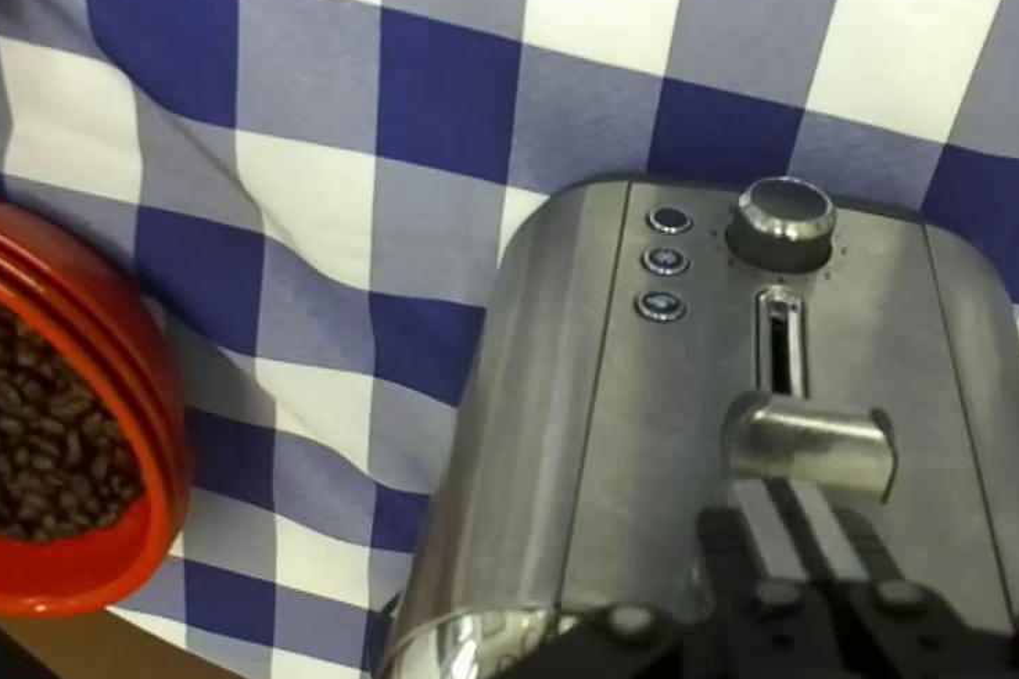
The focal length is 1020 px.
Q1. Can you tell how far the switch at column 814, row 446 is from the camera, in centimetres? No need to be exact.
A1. 18

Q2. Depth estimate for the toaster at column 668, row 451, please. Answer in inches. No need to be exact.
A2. 8

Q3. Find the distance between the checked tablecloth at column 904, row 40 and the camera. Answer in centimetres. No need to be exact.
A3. 27

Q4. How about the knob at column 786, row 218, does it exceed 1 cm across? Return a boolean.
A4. true

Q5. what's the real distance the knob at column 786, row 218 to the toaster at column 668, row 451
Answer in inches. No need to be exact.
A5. 3

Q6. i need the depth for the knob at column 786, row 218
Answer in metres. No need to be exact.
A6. 0.25

